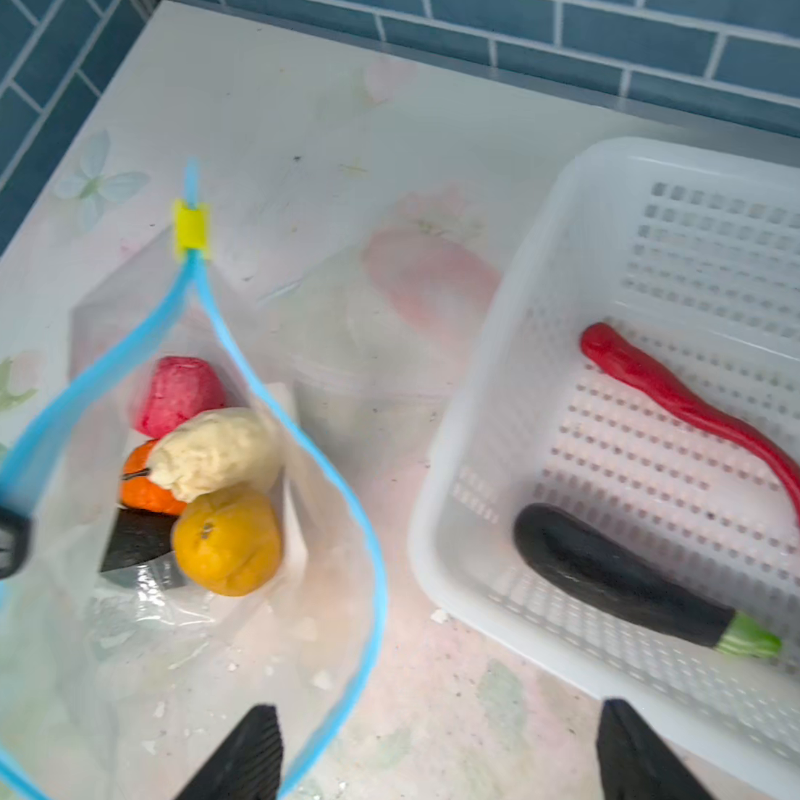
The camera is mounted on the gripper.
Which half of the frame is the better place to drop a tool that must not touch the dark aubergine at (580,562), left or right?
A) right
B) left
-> B)
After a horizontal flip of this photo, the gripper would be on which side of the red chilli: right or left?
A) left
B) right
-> B)
